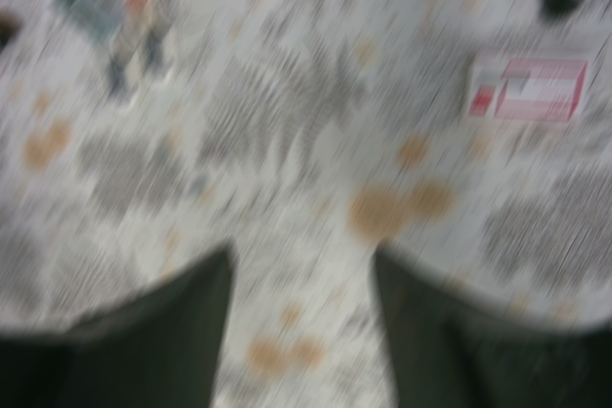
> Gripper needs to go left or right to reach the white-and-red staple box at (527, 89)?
Right
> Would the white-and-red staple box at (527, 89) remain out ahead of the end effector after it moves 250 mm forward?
No
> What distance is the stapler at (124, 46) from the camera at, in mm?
316 mm
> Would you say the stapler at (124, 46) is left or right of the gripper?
Left
